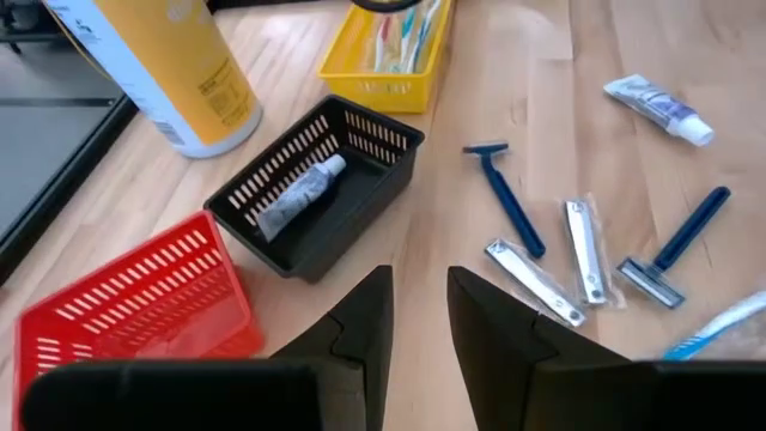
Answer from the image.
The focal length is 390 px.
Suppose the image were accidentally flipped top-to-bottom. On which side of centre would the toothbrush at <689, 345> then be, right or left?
Right.
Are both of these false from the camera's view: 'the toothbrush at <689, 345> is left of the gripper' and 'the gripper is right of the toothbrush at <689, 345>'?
Yes.
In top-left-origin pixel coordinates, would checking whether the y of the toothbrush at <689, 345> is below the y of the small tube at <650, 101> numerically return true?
No.
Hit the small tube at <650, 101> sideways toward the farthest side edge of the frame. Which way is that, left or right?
Left.
